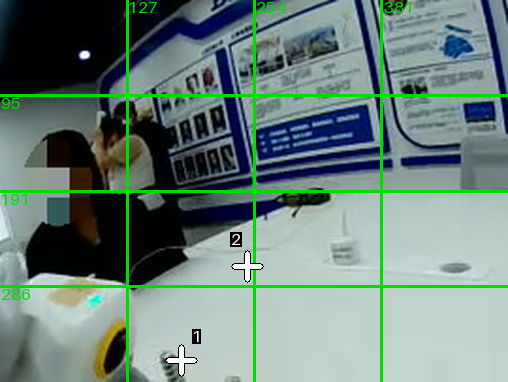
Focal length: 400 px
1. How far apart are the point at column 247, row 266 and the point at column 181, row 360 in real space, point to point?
12.4 inches
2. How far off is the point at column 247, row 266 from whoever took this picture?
27.8 inches
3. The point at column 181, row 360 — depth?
15.9 inches
